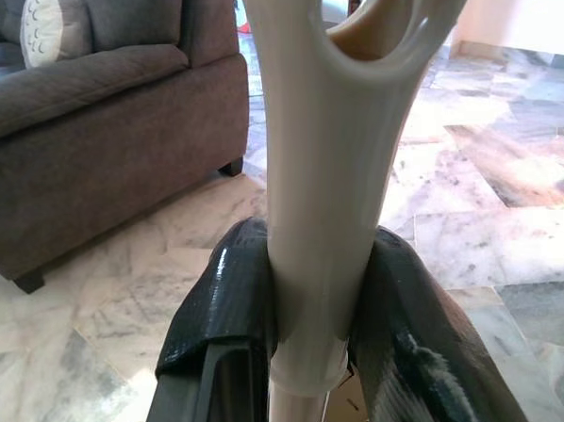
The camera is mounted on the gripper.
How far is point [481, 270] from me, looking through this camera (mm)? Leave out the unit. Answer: 1012
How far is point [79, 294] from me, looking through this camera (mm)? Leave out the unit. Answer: 1019
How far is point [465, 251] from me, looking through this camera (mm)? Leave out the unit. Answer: 1065
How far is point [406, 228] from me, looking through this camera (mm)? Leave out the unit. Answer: 1153
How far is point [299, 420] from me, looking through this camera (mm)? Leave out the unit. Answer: 109
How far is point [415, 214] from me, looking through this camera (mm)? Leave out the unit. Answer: 1201
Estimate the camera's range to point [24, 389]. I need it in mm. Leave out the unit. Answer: 829
